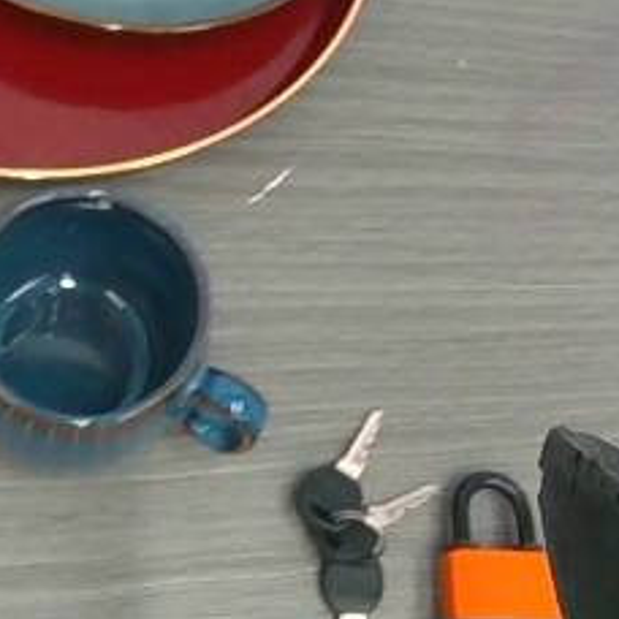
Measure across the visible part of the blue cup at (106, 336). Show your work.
Actual span ≈ 8.4 cm
Opposite edges: (93, 187), (118, 457)
Apparent span = sqrt((118 - 93)^2 + (457 - 187)^2) = 271 px
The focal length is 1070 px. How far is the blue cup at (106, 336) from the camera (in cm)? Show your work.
Distance = focal length * actual span / apparent span = 1070 * 8.4 / 271 = 33.2 cm
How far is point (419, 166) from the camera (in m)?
0.440
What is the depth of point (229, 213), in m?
0.409
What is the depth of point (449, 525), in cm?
39.0
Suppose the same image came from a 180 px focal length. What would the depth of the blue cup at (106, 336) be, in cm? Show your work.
Distance = focal length * actual span / apparent span = 180 * 8.4 / 271 = 5.6 cm
